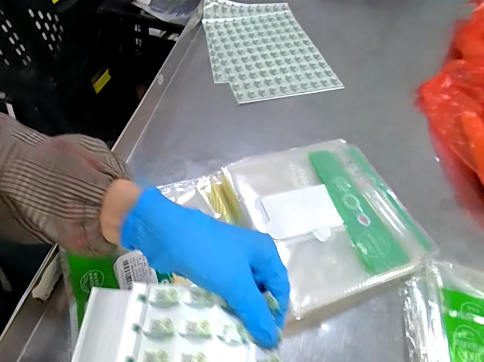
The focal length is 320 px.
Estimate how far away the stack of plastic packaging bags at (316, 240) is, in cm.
41.3
